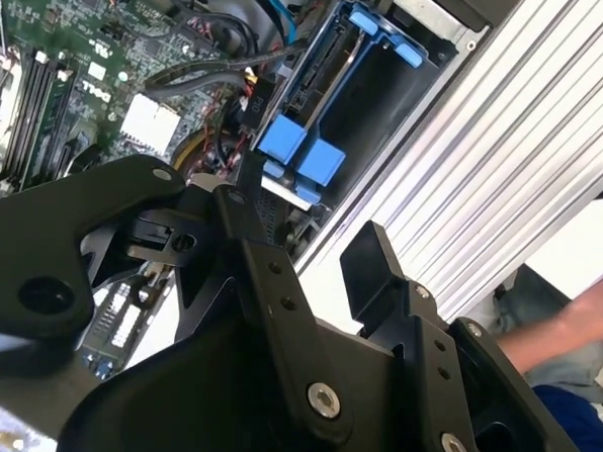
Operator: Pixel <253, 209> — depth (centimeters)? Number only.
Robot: 11.3
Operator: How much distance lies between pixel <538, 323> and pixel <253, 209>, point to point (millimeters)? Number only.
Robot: 725
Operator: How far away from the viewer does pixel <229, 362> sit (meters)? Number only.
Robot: 0.073
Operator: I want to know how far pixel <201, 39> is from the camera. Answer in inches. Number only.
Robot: 13.4
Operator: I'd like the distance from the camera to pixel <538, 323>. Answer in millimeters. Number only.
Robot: 681
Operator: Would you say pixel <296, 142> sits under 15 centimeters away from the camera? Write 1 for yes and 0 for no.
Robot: 0
